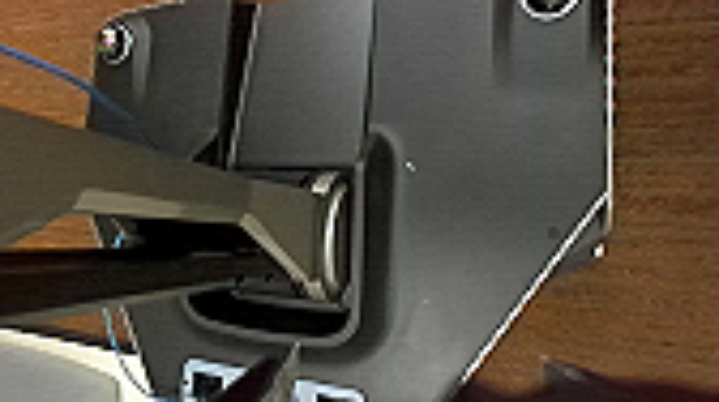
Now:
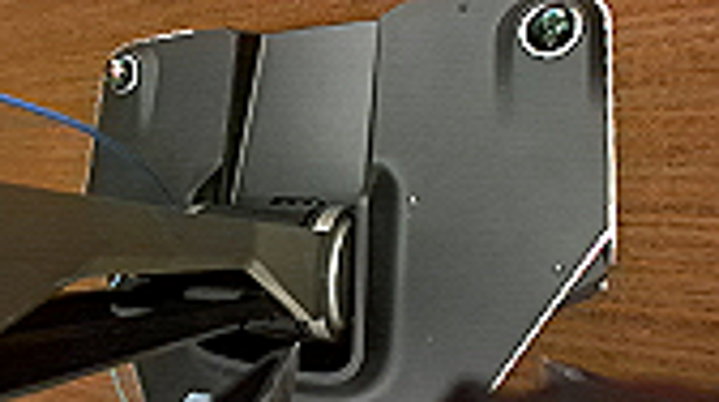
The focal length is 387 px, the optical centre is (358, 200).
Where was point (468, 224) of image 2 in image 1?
[465, 189]
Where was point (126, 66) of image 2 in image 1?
[117, 36]
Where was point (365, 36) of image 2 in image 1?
[361, 3]
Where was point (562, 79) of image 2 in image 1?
[562, 40]
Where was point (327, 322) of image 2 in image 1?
[323, 284]
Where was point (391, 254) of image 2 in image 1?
[388, 220]
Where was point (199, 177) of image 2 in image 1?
[194, 145]
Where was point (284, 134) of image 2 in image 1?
[280, 103]
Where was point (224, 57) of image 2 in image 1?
[218, 25]
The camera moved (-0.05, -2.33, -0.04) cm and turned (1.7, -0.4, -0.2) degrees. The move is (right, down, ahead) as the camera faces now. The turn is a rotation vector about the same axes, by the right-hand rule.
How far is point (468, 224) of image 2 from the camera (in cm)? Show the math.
Match in image 1: (465, 189)
Lens distortion: small
Without the rotation = (465, 189) rotated by (-1.7, 0.4, 0.2) degrees = (468, 201)
Shift in y = 201 − 224 = -23 px
Pixels from centre = 201 − 200 = 1 px
Depth = (focal length × move down − pixels from centre × move ahead) / shift = (387 × (-2.33) − 1 × (-0.04)) / (-23) = (-901.71 − (-0.04)) / (-23) = -901.67 / (-23) = 39.2 cm
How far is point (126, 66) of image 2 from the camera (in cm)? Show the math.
Match in image 1: (117, 36)
Lens distortion: small
Without the rotation = (117, 36) rotated by (-1.7, 0.4, 0.2) degrees = (124, 49)
Shift in y = 49 − 66 = -17 px
Pixels from centre = 49 − 200 = -151 px
Depth = (focal length × move down − pixels from centre × move ahead) / shift = (387 × (-2.33) − (-151) × (-0.04)) / (-17) = (-901.71 − 6.04) / (-17) = -907.75 / (-17) = 53.4 cm
